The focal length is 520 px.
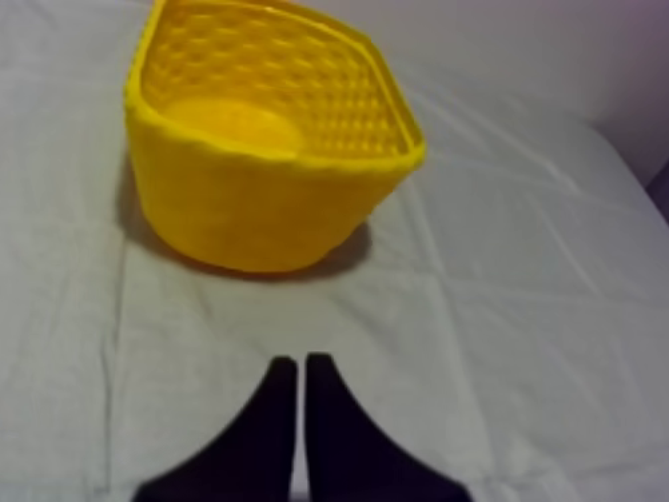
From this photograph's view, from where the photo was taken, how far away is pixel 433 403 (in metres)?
0.301

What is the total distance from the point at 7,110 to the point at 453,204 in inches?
15.09

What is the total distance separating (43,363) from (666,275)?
61.0 cm

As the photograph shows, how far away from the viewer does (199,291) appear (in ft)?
0.974

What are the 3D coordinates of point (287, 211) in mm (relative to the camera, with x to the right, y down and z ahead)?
(-24, -20, 267)

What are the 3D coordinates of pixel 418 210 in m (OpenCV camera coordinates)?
(0.069, -0.034, 0.425)

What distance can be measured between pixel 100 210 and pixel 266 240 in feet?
0.382

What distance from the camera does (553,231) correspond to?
19.02 inches

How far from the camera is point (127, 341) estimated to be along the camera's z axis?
258 mm

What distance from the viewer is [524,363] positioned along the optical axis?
0.351 meters

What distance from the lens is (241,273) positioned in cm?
31.6

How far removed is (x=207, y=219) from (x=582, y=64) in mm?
661

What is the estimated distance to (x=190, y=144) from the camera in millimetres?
227

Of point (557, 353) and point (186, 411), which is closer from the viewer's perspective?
point (186, 411)

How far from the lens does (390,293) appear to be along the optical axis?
0.351 meters

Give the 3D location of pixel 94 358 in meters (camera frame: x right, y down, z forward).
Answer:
(-0.124, 0.056, 0.245)

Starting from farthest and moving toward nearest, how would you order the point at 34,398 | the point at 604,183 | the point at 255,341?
1. the point at 604,183
2. the point at 255,341
3. the point at 34,398

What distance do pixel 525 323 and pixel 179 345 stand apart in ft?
0.841

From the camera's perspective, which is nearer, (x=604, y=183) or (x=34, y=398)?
(x=34, y=398)

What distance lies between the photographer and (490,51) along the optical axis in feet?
2.130

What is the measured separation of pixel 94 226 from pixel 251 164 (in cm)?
13.2

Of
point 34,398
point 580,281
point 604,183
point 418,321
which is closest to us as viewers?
point 34,398

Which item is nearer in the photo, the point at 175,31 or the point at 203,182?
the point at 203,182
